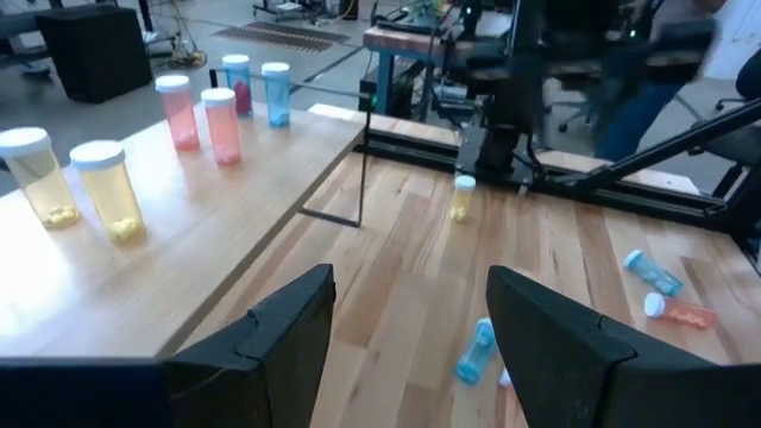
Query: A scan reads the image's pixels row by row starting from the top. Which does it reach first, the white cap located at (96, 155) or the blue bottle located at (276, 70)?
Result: the blue bottle
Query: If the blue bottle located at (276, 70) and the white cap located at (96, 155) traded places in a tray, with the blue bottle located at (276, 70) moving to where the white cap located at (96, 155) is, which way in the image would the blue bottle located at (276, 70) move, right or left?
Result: left
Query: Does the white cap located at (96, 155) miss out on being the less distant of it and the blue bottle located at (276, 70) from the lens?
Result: no
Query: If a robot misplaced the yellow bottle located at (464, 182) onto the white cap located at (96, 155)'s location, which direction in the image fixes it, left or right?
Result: right
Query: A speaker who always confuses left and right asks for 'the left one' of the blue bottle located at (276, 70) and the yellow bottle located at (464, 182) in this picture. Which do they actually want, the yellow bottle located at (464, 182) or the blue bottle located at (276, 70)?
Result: the yellow bottle
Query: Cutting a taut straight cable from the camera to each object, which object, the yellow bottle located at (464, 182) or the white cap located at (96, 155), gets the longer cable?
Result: the yellow bottle
